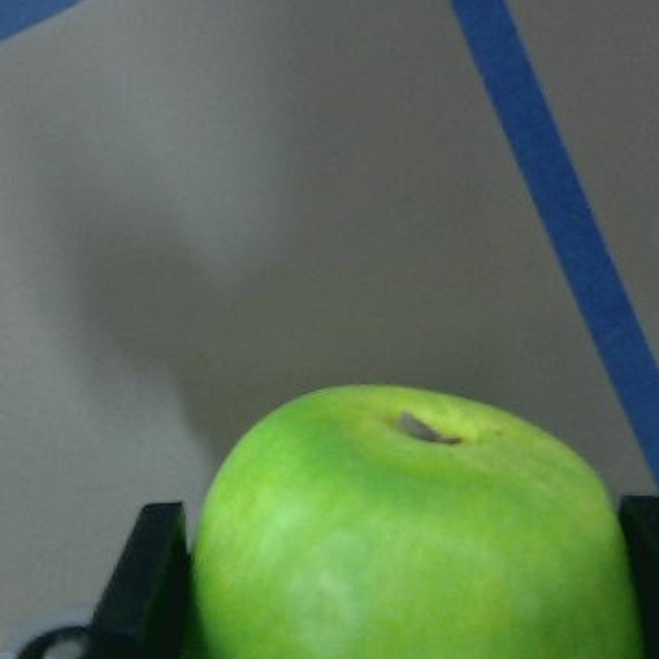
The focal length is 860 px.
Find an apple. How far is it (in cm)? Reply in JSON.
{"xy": [387, 526], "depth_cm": 12.8}
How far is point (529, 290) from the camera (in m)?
0.180
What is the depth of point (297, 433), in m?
0.149
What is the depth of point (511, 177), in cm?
17.7
